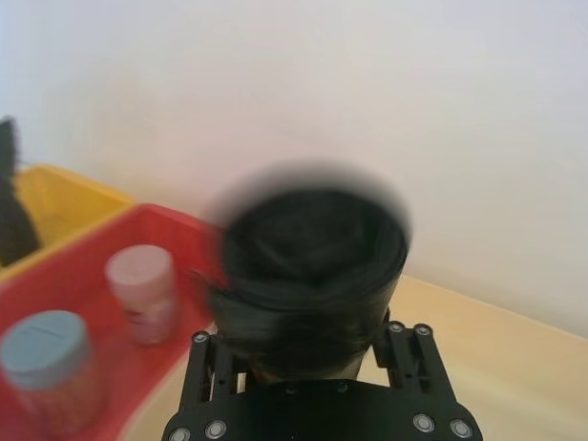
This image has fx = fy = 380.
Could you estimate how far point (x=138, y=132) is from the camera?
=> Close to 0.459 m.
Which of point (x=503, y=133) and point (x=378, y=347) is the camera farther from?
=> My answer is point (x=503, y=133).
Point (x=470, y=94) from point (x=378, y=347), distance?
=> Straight line: 0.216 m.
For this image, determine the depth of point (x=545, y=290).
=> 0.321 m, roughly.
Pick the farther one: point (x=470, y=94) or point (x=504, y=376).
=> My answer is point (x=504, y=376).
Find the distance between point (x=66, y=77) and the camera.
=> Roughly 0.475 m.
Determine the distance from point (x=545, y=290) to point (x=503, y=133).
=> I get 0.145 m.
